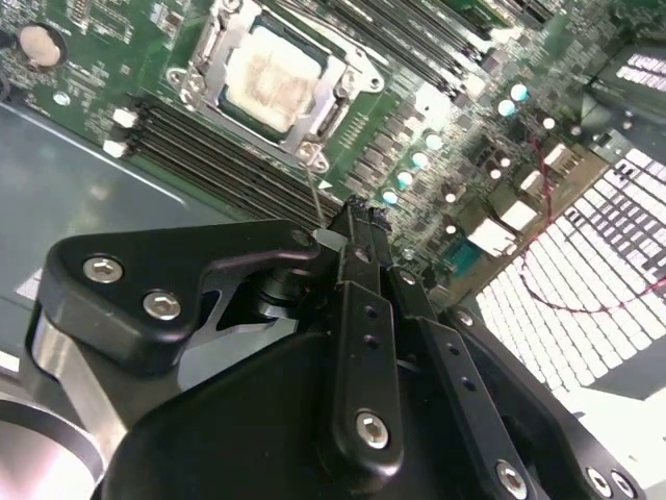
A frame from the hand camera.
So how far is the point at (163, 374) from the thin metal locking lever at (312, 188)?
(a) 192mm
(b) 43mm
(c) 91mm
a
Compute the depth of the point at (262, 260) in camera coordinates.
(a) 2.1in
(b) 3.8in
b
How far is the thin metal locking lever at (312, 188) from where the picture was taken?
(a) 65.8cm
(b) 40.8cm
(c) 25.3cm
c
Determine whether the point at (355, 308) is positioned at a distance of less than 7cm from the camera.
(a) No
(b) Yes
a
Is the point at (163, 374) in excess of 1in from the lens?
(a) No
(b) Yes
b
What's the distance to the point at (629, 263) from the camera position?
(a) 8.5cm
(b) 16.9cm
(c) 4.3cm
b
